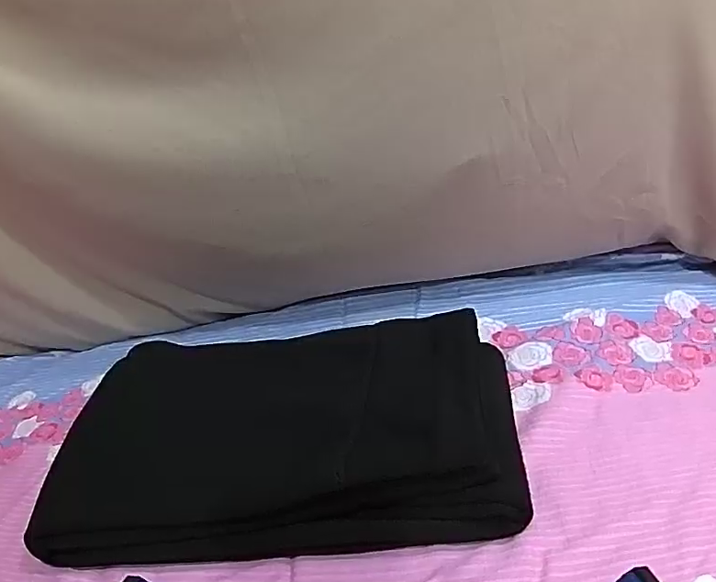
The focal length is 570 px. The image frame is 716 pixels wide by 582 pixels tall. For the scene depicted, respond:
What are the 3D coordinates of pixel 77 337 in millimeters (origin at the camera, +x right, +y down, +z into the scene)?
(-303, 37, 558)

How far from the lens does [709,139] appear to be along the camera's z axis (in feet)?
1.366

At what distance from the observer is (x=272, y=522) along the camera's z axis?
0.277 metres

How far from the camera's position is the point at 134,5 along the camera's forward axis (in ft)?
1.183

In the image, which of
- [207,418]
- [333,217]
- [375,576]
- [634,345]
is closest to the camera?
[375,576]

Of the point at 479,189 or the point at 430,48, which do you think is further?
the point at 479,189

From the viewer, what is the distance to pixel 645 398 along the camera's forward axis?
35.5 centimetres

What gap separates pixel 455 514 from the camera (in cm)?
26.9

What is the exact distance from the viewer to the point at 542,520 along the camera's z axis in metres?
0.276

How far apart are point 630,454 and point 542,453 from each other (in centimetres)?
5.7

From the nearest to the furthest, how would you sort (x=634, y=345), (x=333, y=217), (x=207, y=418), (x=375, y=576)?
(x=375, y=576) → (x=207, y=418) → (x=634, y=345) → (x=333, y=217)

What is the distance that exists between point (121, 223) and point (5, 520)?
0.908ft

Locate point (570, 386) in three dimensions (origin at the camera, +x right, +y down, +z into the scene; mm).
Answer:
(151, 64, 378)

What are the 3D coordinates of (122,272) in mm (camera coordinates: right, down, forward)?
(-233, -27, 530)

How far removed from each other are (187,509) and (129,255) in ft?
1.023

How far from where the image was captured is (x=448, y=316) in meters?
0.394

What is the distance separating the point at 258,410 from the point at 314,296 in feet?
0.700

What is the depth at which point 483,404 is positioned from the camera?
1.051 feet

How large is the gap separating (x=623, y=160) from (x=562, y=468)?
27.8 centimetres

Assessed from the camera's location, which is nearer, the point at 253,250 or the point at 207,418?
the point at 207,418

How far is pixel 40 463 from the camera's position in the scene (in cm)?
38.7

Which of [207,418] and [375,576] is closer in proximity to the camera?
[375,576]

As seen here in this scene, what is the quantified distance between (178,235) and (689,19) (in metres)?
0.470
